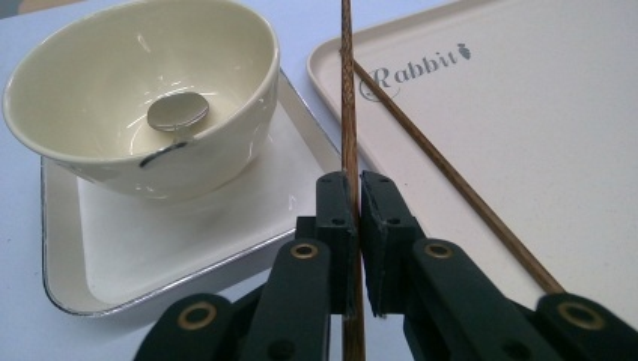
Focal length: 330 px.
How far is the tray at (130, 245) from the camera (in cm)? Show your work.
Physical span ≈ 15.1 cm
Edge pixels: (44, 254), (332, 149)
Span in pixels = sqrt((332 - 44)^2 + (254 - 149)^2) = 307 px
Distance = focal length * physical span / span in pixels = 330 * 15.1 / 307 = 16.2 cm
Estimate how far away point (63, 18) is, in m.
0.299
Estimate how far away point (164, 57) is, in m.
0.199
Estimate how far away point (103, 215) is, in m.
0.180
